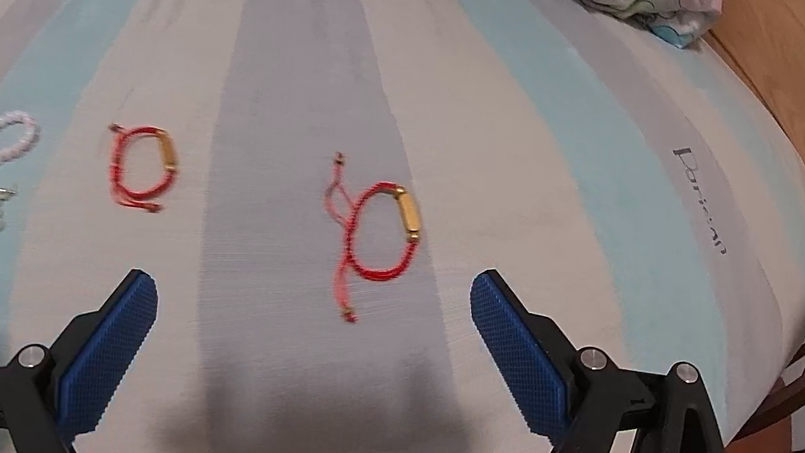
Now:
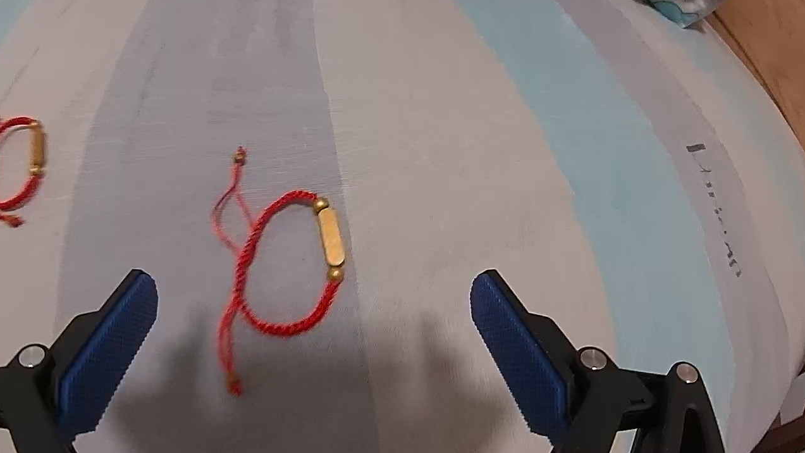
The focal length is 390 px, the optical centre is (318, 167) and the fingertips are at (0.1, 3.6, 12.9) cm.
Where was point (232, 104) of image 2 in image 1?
[326, 121]
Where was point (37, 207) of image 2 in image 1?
[173, 197]
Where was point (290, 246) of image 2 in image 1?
[380, 220]
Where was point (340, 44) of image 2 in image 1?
[399, 77]
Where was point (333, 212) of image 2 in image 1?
[410, 196]
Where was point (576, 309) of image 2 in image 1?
[585, 290]
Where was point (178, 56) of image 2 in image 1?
[275, 84]
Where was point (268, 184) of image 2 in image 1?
[361, 178]
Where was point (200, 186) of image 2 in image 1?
[311, 180]
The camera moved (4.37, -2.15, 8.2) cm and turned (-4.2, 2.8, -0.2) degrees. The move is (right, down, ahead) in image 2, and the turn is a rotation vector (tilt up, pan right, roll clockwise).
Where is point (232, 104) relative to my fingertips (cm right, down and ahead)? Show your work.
Same point in image 1: (326, 121)
Lens distortion: small
With the camera's turn undone = (326, 121) rotated by (4.2, -2.8, 0.2) degrees = (307, 92)
Disparity in x = 307 - 232 = 75 px
Pixels from centre = 307 - 318 = -11 px
Depth = (focal length × move right - pixels from centre × move ahead) / disparity = (390 × 4.37 - (-11) × 8.2) / 75 = (1704.3 - (-90.2)) / 75 = 1794.5 / 75 = 23.9 cm
Right of the camera ≈ -5.4 cm
Down from the camera ≈ -4.0 cm
From the fingertips = (right, down, depth) - fingertips = (-5.4, -4.0, 23.9) - (0.1, 3.6, 12.9) = (-5.5, -7.6, 11.0) cm
Between the fingers? no
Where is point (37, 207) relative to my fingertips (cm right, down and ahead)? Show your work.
Same point in image 1: (173, 197)
Lens distortion: too large to triangulate
Depth ≈ 17.9 cm
Right of the camera ≈ -16.0 cm
Down from the camera ≈ 2.3 cm
From the fingertips = (right, down, depth) - fingertips = (-16.0, 2.3, 17.9) - (0.1, 3.6, 12.9) = (-16.1, -1.3, 5.0) cm
Between the fingers? no
